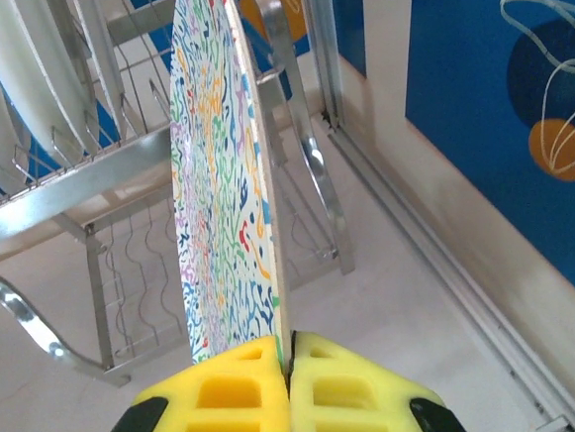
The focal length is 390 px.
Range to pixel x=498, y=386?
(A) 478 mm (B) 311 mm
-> (A) 478 mm
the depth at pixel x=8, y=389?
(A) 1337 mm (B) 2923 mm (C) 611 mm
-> (C) 611 mm
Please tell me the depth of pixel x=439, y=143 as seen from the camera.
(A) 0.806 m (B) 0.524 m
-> (B) 0.524 m
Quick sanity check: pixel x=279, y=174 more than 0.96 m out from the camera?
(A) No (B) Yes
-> (A) No
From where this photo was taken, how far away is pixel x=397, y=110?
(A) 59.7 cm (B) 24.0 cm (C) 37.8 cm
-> (A) 59.7 cm
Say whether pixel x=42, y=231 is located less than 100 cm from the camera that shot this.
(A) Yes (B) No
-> (A) Yes
